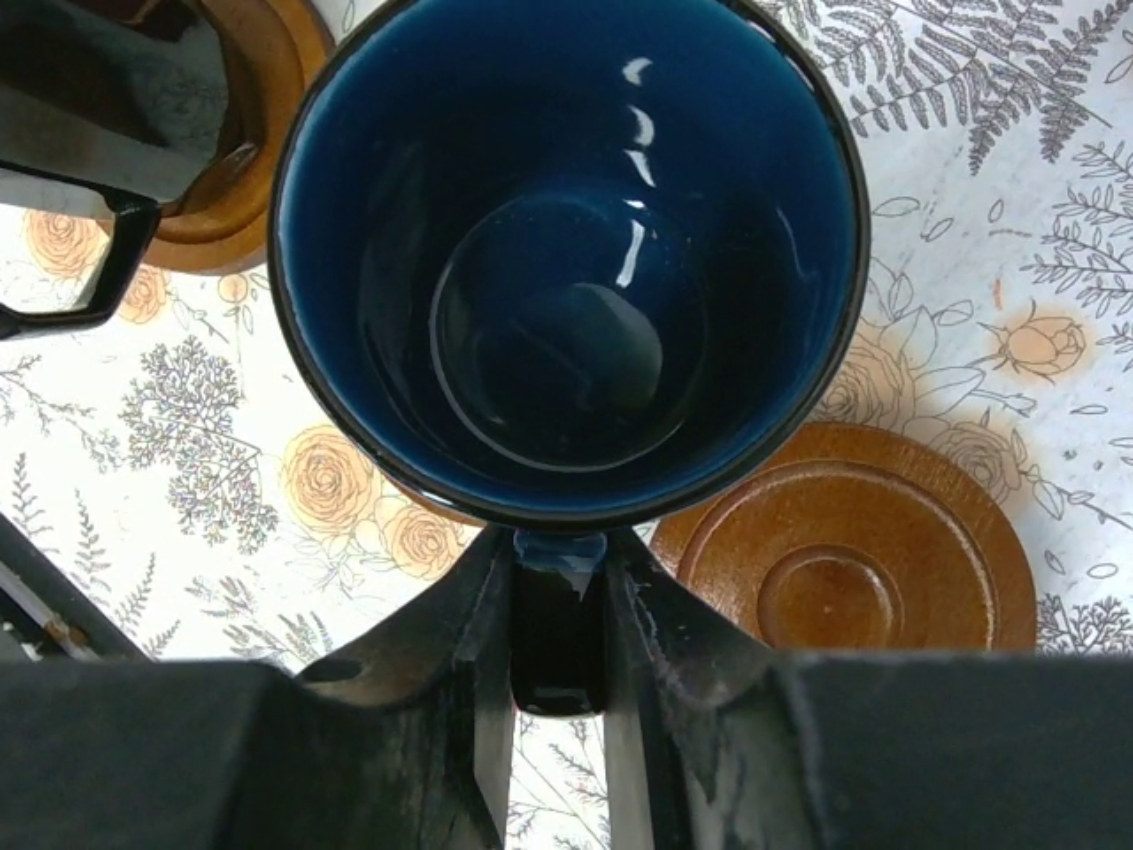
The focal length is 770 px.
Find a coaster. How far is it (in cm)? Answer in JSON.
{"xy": [855, 553], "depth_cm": 22.0}
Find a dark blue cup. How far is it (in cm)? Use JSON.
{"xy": [569, 231], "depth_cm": 15.9}
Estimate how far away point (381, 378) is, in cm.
13.3
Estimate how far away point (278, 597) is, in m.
0.280
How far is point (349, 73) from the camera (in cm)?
11.6
